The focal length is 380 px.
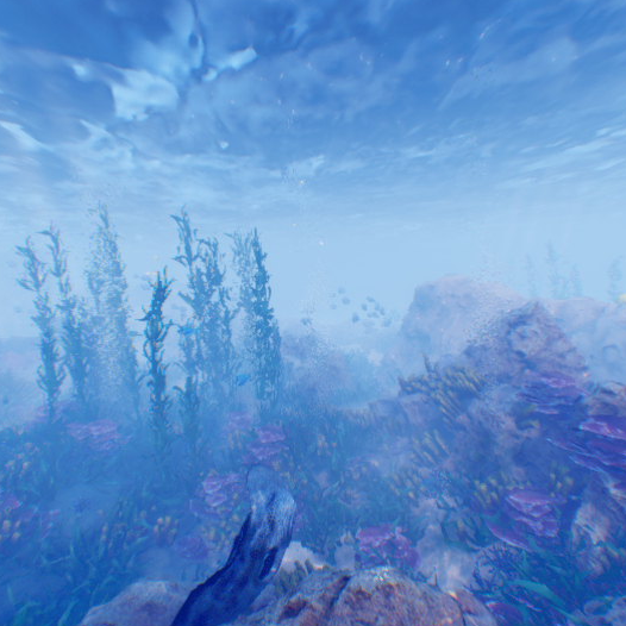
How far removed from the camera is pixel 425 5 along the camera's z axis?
10012 mm

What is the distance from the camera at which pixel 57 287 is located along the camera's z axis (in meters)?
41.0

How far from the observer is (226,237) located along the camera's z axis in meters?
51.5

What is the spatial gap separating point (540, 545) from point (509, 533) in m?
0.50

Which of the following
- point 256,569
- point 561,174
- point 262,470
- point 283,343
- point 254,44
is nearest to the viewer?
point 256,569

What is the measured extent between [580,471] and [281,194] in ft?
85.4

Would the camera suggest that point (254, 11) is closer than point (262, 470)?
No

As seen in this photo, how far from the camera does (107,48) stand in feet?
35.2

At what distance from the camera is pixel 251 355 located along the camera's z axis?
17562 mm

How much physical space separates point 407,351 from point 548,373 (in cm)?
1414

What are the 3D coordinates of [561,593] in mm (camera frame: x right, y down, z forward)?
(3973, 4500, 6327)

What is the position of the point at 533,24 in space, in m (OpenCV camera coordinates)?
(6.33, -8.31, 11.13)

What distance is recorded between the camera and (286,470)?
10091mm

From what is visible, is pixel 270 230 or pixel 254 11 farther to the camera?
pixel 270 230

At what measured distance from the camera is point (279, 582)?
22.3 feet

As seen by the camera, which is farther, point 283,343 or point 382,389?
point 283,343

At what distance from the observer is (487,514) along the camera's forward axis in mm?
7952

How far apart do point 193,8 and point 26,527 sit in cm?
1327

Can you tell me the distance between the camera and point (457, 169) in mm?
25519

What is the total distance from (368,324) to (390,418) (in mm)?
21349

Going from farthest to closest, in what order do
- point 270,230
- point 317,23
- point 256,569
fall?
point 270,230, point 317,23, point 256,569

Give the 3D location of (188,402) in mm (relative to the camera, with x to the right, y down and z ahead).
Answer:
(-3528, 2531, 10645)

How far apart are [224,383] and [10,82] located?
1477 cm
